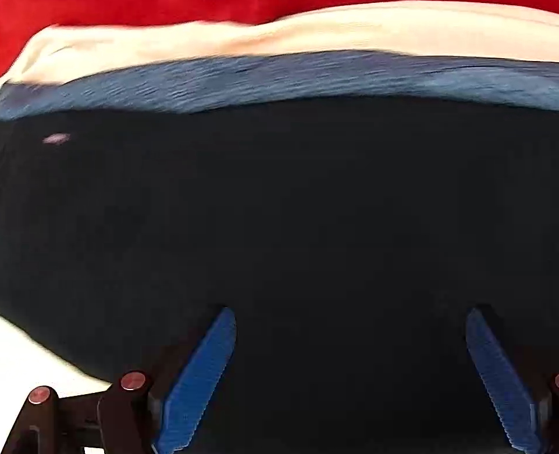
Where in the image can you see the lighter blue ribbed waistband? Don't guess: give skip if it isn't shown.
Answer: (346, 77)
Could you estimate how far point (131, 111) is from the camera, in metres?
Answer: approximately 0.220 m
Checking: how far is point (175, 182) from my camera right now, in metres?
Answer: approximately 0.189 m
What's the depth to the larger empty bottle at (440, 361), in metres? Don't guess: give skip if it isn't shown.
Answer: skip
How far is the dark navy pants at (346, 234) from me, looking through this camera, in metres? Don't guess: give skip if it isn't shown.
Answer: approximately 0.150 m
